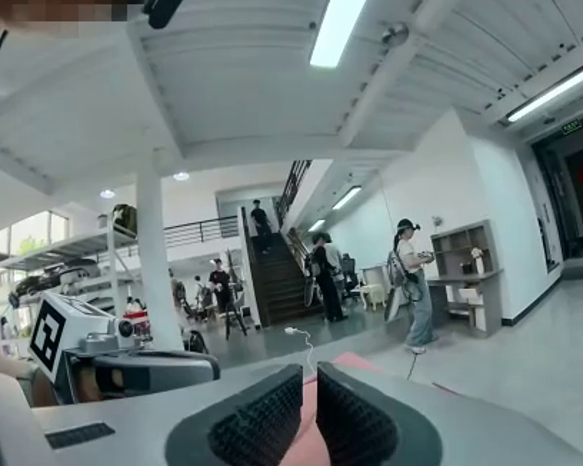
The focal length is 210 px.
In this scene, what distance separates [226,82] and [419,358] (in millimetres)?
3484

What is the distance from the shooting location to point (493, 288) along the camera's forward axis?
1935 millimetres

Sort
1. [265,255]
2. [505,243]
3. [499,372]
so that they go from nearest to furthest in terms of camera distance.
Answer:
[499,372] → [505,243] → [265,255]

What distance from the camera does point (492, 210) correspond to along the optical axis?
2065 millimetres

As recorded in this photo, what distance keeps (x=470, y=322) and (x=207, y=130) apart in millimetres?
3985

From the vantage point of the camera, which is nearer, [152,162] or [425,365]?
[425,365]

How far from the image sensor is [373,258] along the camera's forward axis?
4.702 metres

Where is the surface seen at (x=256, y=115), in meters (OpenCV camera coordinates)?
(-0.411, -1.361, 2.379)

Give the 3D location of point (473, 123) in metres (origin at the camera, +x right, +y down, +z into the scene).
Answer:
(2.574, -1.682, 2.407)

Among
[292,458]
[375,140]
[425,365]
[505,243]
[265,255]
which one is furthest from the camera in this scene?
[265,255]

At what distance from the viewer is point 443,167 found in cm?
271.3

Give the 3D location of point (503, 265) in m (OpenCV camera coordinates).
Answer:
(2.606, 0.316, 1.946)

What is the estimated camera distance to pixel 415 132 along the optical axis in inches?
122.20

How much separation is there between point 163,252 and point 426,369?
120.34 inches

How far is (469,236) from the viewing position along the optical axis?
2.303 meters

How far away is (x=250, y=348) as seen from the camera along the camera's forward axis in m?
2.770

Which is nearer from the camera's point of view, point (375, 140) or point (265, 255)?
point (375, 140)

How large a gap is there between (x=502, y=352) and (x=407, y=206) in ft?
8.907

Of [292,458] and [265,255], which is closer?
[292,458]

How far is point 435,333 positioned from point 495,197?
200.1 cm

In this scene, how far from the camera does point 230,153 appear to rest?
105.80 inches

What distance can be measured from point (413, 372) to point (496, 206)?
2299 millimetres

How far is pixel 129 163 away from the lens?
2367mm
